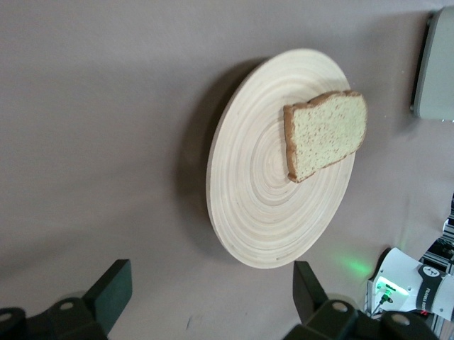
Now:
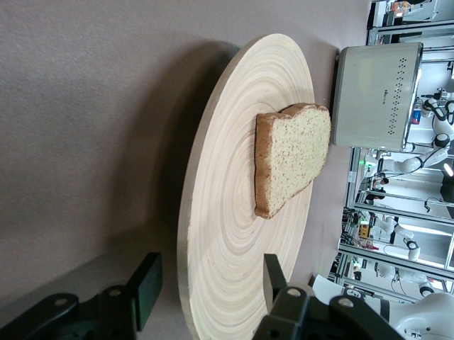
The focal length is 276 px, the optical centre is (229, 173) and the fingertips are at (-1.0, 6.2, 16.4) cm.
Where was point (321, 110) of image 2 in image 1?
[352, 96]
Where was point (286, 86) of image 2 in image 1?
[314, 81]
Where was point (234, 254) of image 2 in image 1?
[265, 204]
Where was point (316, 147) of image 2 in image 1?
[350, 127]
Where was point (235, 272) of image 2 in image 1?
[266, 216]
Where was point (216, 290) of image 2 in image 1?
[245, 222]
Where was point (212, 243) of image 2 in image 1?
[241, 193]
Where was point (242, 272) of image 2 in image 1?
[273, 218]
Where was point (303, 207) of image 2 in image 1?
[343, 177]
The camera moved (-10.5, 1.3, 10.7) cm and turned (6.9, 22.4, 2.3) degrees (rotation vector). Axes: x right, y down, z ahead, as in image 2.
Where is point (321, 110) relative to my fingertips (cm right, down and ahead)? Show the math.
Match in image 1: (352, 96)
Lens distortion: small
With the camera's turn undone = (352, 96) rotated by (-6.9, -22.4, -2.3) degrees = (233, 134)
Parallax in x = 233 - 321 = -88 px
Pixels from centre = 233 - 229 = 4 px
Depth = (focal length * move right - pixels from centre * move ahead) / parallax = (276 * (-10.5) - 4 * 10.7) / (-88) = (-2898 - 42.8) / (-88) = -2940.8 / (-88) = 33.4 cm
Right of the camera ≈ 11.3 cm
Down from the camera ≈ -7.6 cm
Offset = (right, down, depth) - fingertips = (11.3, -7.6, 33.4) - (-1.0, 6.2, 16.4) = (12.3, -13.8, 17.0) cm
Between the fingers? no
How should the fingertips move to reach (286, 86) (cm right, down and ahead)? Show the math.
Match in image 1: (314, 81)
Lens distortion: small
With the camera's turn undone = (314, 81) rotated by (-6.9, -22.4, -2.3) degrees = (200, 119)
Parallax in x = 200 - 286 = -86 px
Pixels from centre = 200 - 229 = -29 px
Depth = (focal length * move right - pixels from centre * move ahead) / parallax = (276 * (-10.5) - (-29) * 10.7) / (-86) = (-2898 - (-310.3)) / (-86) = -2587.7 / (-86) = 30.1 cm
Right of the camera = (x - centre x) * depth / focal length = (286 - 229) * 30.1 / 276 = 6.2 cm
Down from the camera = (y - centre y) * depth / focal length = (86 - 173) * 30.1 / 276 = -9.5 cm
Offset = (right, down, depth) - fingertips = (6.2, -9.5, 30.1) - (-1.0, 6.2, 16.4) = (7.2, -15.7, 13.7) cm
Between the fingers? no
